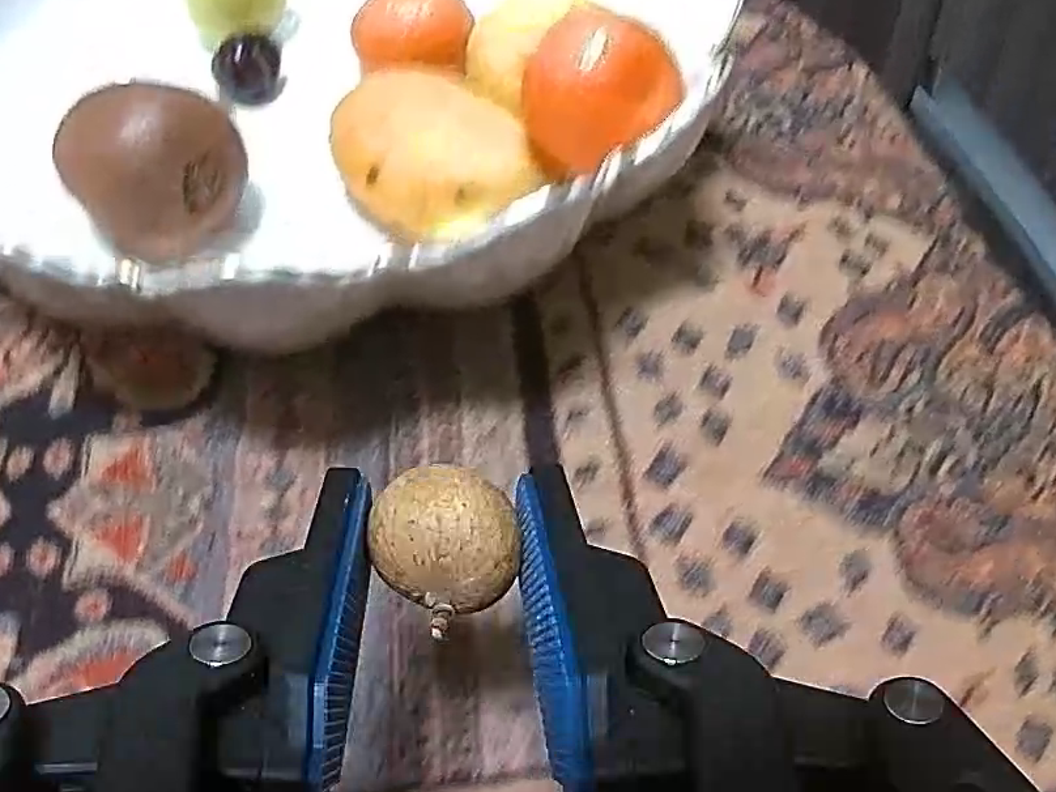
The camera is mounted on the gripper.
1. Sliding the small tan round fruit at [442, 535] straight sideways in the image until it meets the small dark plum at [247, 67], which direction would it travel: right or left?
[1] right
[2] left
2
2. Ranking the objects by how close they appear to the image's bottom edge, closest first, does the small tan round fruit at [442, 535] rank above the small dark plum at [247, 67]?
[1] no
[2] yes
2
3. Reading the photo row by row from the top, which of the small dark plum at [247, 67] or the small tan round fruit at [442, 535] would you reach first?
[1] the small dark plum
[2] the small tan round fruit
1
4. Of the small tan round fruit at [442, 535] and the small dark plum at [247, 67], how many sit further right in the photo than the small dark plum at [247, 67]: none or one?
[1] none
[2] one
2
